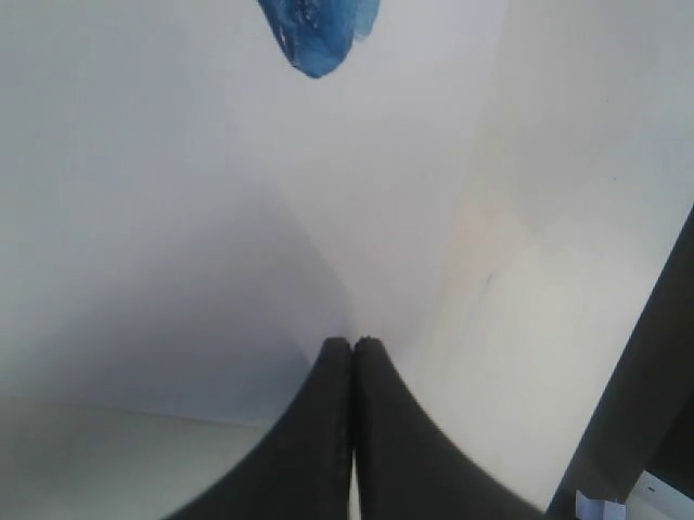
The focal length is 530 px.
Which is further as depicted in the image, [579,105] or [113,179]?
[579,105]

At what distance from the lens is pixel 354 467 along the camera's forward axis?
99 mm

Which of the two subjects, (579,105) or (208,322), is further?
(579,105)

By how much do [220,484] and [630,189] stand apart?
0.724 feet

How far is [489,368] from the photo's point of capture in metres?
0.166

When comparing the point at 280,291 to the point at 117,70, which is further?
the point at 280,291

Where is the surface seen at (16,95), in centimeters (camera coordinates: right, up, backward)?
(-5.1, 2.2, -8.4)

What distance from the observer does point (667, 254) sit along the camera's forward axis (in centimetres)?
25.7

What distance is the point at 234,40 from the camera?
0.355 ft

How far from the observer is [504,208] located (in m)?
0.170

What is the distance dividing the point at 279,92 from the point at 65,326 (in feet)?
0.202

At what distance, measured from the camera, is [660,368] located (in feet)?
1.307

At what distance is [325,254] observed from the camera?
0.123 m

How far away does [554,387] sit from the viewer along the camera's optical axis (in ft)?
0.629

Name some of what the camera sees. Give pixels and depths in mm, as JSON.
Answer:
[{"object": "paper", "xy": [380, 163], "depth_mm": 134}, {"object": "blue triangle", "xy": [320, 33], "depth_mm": 121}]

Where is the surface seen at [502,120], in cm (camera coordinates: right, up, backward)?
(5.0, 3.6, -16.9)

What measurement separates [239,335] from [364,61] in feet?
0.235

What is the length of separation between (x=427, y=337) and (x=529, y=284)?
0.053 m
